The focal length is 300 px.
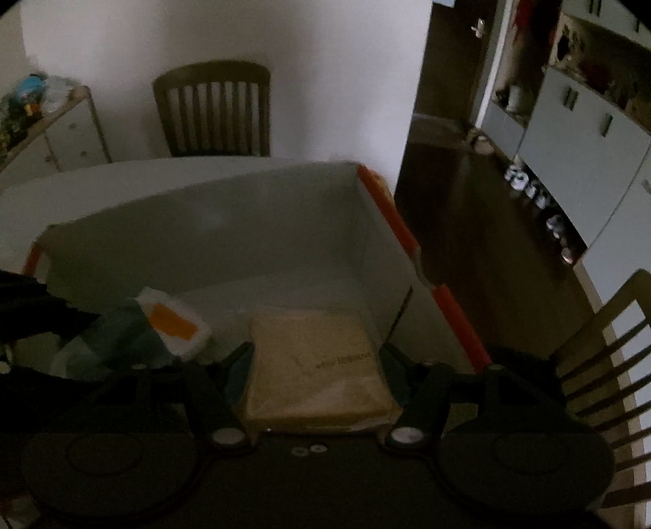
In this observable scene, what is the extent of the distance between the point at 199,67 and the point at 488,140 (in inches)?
92.26

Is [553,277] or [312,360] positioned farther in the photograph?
[553,277]

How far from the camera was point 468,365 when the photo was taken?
0.131m

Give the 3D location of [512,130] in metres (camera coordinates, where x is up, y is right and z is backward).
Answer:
(1.139, 1.486, -1.779)

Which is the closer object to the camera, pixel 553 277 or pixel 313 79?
pixel 313 79

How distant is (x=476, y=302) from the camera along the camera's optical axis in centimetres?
119.8

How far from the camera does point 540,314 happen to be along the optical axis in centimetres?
116.8

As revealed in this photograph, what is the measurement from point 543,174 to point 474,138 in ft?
2.515

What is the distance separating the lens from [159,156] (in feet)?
3.548

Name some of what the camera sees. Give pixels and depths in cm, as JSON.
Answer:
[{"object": "open white box", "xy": [252, 240], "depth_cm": 24.5}, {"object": "tan packet", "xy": [322, 366], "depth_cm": 13.2}]

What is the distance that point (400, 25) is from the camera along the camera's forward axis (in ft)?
2.289

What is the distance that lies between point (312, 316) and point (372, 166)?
1.142 metres

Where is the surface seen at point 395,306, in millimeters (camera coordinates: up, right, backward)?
(-20, 53, -210)

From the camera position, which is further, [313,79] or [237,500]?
[313,79]

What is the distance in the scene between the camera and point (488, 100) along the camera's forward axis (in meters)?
1.999

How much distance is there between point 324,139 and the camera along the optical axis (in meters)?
1.073

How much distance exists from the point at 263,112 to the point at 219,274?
819mm

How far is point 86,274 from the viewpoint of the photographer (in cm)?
20.2
